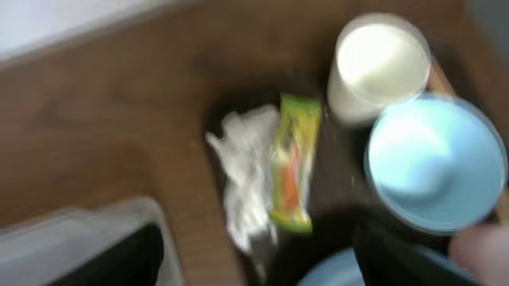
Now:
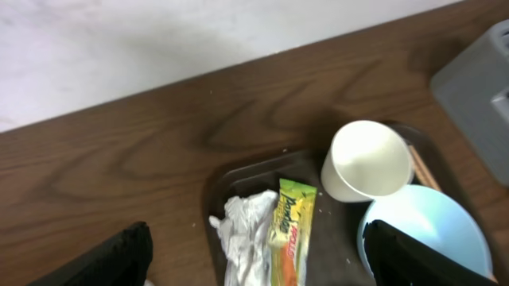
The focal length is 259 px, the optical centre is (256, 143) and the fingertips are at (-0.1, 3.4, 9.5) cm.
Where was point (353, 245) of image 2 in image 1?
[359, 163]
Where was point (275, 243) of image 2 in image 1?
[277, 161]
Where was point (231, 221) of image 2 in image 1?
[230, 139]
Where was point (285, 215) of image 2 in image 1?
[288, 134]
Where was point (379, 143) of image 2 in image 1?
[393, 47]
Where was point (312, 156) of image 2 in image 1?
[316, 74]
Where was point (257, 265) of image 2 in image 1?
[258, 183]
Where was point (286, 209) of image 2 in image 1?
[289, 128]
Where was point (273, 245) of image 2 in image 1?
[274, 164]
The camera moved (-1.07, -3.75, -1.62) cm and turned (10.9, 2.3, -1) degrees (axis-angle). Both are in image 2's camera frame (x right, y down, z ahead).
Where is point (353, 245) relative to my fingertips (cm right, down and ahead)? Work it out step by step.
Same point in image 1: (359, 163)
Lens distortion: small
Without the rotation = (359, 163) rotated by (-10.9, -2.3, 1) degrees = (350, 215)
Parallax in y = 215 - 245 = -30 px
Pixels from centre = 215 - 143 = 72 px
Depth = (focal length * move down - pixels from centre * move ahead) / parallax = (259 * (-3.75) - 72 * (-1.62)) / (-30) = (-971.25 - (-116.64)) / (-30) = -854.61 / (-30) = 28.5 cm
Right of the camera = (x - centre x) * depth / focal length = (353 - 256) * 28.5 / 259 = 10.7 cm
Down from the camera = (y - centre y) * depth / focal length = (245 - 143) * 28.5 / 259 = 11.2 cm
From the fingertips = (right, down, depth) - fingertips = (10.7, 11.2, 28.5) - (-0.1, 3.4, 9.5) = (10.8, 7.8, 19.0) cm
Would the fingertips close on that exact spot? no
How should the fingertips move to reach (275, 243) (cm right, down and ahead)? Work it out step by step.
Same point in image 1: (277, 161)
Lens distortion: small
Without the rotation = (277, 161) rotated by (-10.9, -2.3, 1) degrees = (266, 212)
Parallax in y = 212 - 243 = -31 px
Pixels from centre = 212 - 143 = 69 px
Depth = (focal length * move down - pixels from centre * move ahead) / parallax = (259 * (-3.75) - 69 * (-1.62)) / (-31) = (-971.25 - (-111.78)) / (-31) = -859.47 / (-31) = 27.7 cm
Right of the camera = (x - centre x) * depth / focal length = (275 - 256) * 27.7 / 259 = 2.0 cm
Down from the camera = (y - centre y) * depth / focal length = (243 - 143) * 27.7 / 259 = 10.7 cm
From the fingertips = (right, down, depth) - fingertips = (2.0, 10.7, 27.7) - (-0.1, 3.4, 9.5) = (2.1, 7.3, 18.2) cm
Would the fingertips close on that exact spot? no
